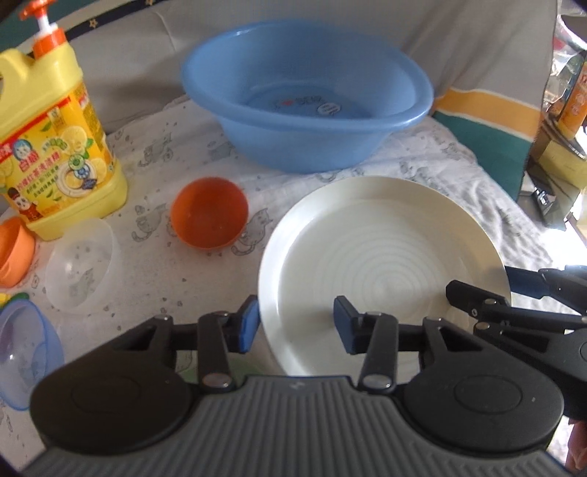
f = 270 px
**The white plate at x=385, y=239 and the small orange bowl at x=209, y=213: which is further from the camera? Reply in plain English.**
I think the small orange bowl.

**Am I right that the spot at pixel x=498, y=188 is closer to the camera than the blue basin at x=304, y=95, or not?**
yes

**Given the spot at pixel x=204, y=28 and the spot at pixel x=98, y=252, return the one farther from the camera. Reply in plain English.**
That's the spot at pixel x=204, y=28.

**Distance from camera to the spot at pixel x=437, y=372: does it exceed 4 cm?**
yes

